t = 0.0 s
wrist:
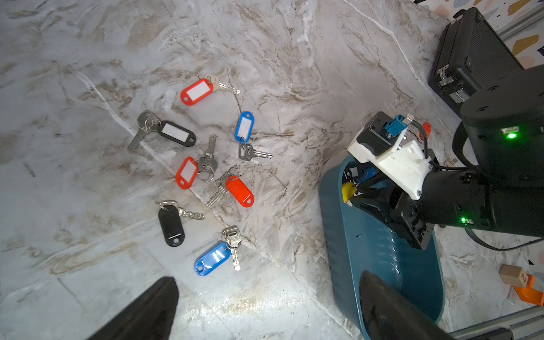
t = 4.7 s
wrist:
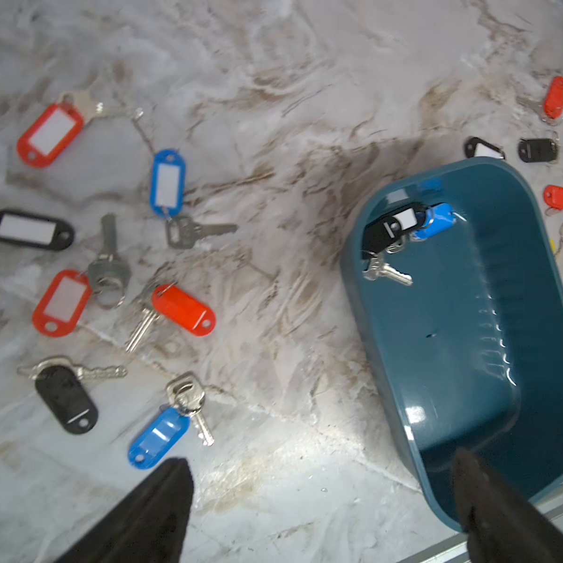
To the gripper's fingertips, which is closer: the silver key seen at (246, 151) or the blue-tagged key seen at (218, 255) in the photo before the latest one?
blue-tagged key
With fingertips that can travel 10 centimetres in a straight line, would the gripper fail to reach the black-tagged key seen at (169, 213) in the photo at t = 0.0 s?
yes
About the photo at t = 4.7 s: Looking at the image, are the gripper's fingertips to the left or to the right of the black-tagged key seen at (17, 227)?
right
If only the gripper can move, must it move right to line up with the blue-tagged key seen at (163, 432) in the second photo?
no
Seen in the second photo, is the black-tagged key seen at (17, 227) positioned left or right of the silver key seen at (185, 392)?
left
